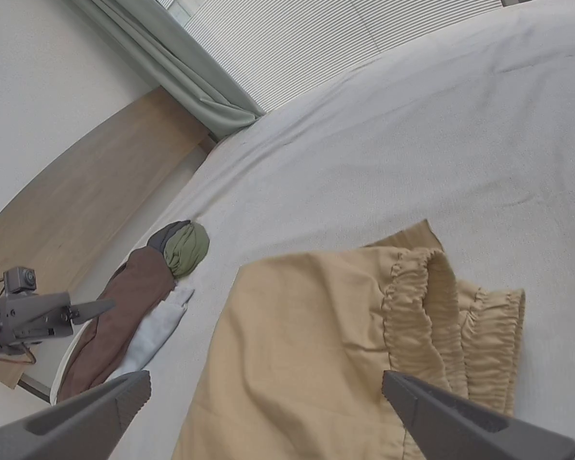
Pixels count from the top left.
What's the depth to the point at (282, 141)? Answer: 664 mm.
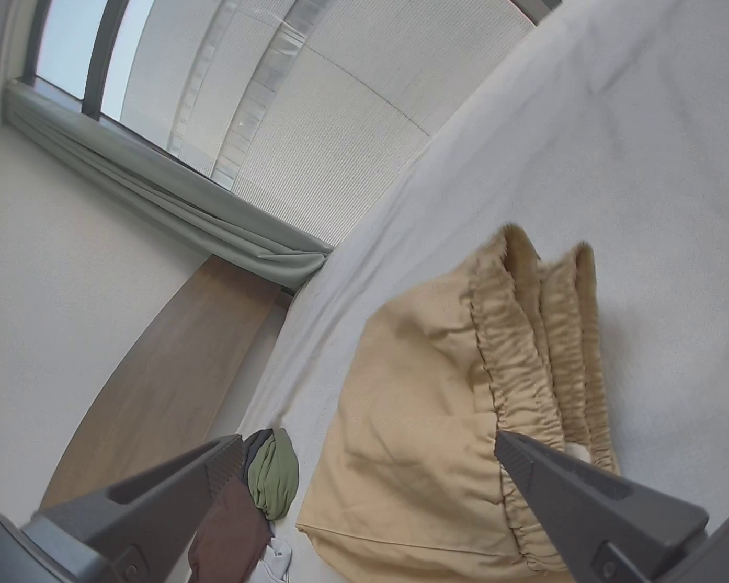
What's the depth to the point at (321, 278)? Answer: 998 mm.
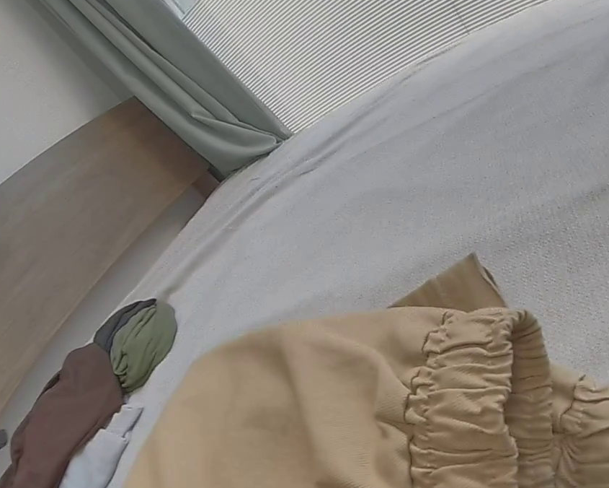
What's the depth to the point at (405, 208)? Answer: 279 mm.
